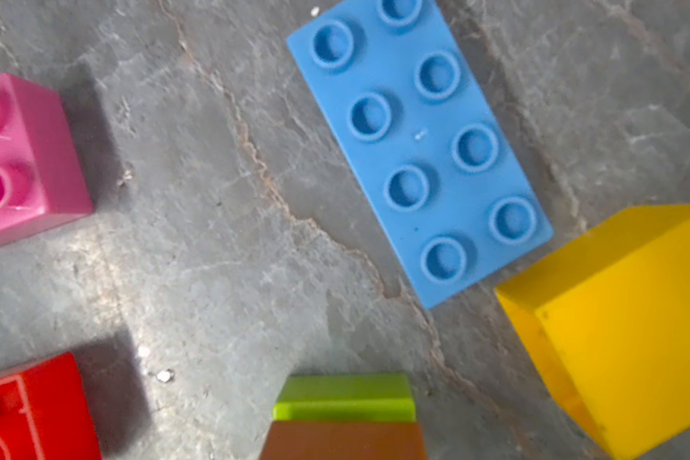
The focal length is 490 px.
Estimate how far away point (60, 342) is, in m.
0.132
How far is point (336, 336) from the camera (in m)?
0.127
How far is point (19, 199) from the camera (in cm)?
10.9
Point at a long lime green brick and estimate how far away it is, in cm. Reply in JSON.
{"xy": [316, 398], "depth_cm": 11.0}
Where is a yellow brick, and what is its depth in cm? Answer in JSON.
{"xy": [652, 321], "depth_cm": 9.2}
